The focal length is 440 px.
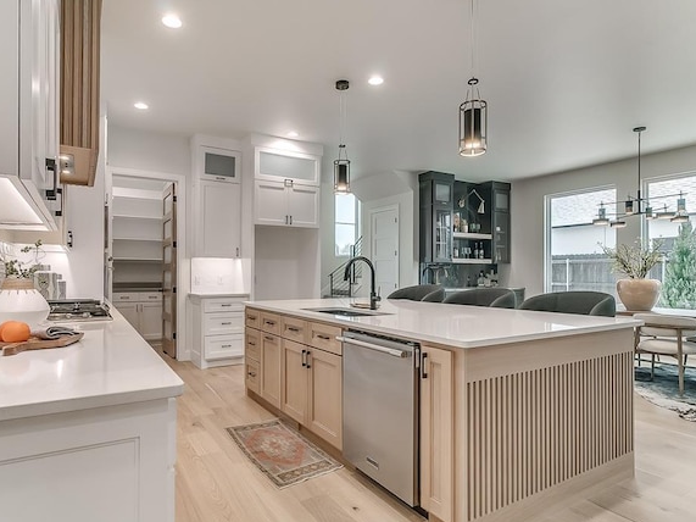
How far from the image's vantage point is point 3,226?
1964 mm

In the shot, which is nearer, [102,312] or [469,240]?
[102,312]

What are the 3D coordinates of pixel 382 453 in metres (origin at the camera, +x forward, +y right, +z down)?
(2.12, 0.17, 0.94)

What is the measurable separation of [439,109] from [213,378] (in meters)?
3.70

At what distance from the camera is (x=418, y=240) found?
740cm

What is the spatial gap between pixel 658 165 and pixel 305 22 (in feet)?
18.7

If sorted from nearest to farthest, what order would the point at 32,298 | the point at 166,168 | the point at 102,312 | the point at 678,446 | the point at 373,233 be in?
1. the point at 32,298
2. the point at 102,312
3. the point at 678,446
4. the point at 166,168
5. the point at 373,233

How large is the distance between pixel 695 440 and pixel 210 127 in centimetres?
530

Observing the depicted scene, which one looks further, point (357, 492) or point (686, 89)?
point (686, 89)

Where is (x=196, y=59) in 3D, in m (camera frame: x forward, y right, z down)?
(3.48, -1.20, -1.60)

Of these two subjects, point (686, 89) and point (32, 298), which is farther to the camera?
point (686, 89)

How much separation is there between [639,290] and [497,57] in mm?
3084

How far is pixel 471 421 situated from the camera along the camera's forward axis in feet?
5.70

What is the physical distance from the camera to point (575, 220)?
7.42m

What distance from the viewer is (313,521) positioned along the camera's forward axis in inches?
76.5

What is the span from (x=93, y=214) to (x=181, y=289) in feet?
6.11

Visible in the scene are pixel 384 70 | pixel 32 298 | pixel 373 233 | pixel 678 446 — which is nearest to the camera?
pixel 32 298

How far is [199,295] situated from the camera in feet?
16.8

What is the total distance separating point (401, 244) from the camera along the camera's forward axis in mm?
7544

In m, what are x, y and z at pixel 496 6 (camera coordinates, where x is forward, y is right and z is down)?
(2.81, 0.93, -1.59)

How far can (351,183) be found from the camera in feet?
27.2

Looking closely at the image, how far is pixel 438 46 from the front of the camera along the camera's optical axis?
130 inches

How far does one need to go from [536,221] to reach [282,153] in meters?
4.94
